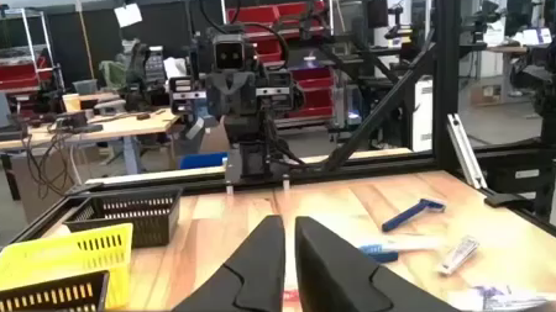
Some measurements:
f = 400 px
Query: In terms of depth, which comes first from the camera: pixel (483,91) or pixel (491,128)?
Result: pixel (491,128)
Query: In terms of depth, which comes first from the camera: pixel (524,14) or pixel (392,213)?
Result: pixel (392,213)
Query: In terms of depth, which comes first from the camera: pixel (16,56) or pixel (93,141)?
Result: pixel (93,141)
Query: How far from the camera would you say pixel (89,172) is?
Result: about 242 cm
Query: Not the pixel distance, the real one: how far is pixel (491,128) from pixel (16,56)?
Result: about 431 cm
